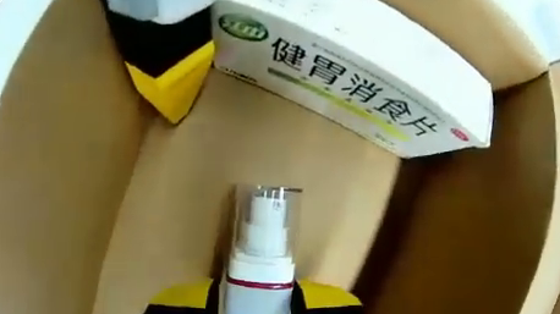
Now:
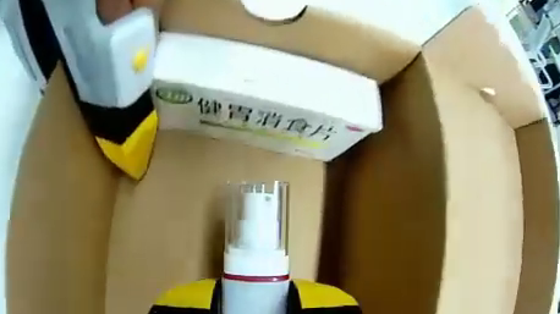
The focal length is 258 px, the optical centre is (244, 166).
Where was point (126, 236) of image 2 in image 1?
[146, 190]
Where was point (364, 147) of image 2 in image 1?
[455, 160]
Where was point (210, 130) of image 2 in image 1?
[280, 84]
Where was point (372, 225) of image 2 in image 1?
[437, 256]
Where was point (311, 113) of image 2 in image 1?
[421, 97]
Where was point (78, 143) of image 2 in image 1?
[101, 65]
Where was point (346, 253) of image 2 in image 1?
[395, 276]
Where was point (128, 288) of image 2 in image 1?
[135, 250]
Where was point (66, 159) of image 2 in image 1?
[79, 85]
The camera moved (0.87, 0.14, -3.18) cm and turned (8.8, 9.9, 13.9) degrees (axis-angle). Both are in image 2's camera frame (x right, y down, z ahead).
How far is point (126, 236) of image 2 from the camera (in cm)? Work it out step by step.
Match in image 1: (146, 190)
Lens distortion: too large to triangulate
Depth by eye: about 14.4 cm
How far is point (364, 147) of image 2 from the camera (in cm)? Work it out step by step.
Match in image 1: (455, 160)
Lens distortion: too large to triangulate
Depth by eye: about 14.2 cm
